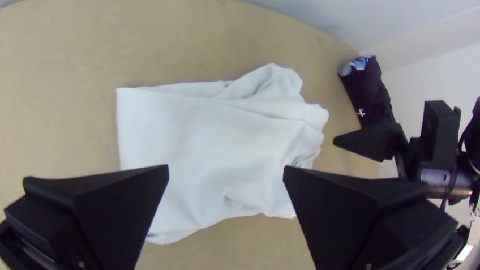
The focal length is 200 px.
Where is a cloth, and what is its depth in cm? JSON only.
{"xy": [193, 145], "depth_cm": 23.3}
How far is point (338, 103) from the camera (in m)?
0.451
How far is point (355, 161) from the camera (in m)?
0.463
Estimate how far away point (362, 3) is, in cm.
40.8
